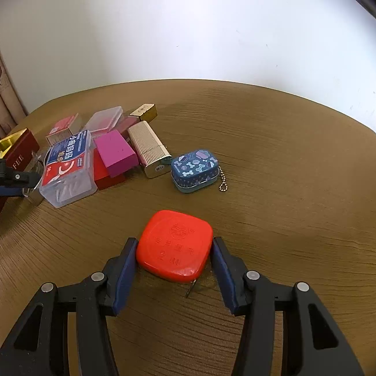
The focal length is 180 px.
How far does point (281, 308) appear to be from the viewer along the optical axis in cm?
6.1

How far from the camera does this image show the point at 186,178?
135mm

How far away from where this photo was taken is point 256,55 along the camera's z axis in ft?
0.980

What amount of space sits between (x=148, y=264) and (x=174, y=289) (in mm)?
28

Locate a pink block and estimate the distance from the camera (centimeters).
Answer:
(115, 152), 15.5 centimeters

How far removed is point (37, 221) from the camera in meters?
0.146

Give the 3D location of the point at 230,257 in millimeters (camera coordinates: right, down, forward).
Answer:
(23, 37, 90)

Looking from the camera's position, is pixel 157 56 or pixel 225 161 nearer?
pixel 225 161

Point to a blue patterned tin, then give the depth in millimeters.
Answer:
(194, 171), 136 millimeters

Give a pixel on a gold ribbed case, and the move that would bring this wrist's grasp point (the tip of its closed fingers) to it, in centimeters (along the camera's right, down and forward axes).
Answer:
(149, 150), offset (-2.8, -7.7, 3.7)

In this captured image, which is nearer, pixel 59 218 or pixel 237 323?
pixel 237 323

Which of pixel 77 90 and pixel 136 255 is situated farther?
pixel 77 90

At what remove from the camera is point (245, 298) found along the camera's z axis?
63 millimetres

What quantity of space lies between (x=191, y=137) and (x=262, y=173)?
0.297ft

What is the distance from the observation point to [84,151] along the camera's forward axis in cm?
15.4

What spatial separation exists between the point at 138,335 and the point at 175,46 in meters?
0.510

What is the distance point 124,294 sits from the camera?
0.235ft

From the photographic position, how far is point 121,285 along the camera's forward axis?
70 millimetres

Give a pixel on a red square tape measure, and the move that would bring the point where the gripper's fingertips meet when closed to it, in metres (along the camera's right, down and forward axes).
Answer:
[172, 231], offset (-0.002, -0.015, -0.018)

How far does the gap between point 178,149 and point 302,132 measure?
16.7 centimetres

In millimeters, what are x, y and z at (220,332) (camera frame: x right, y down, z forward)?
(22, 89, 82)
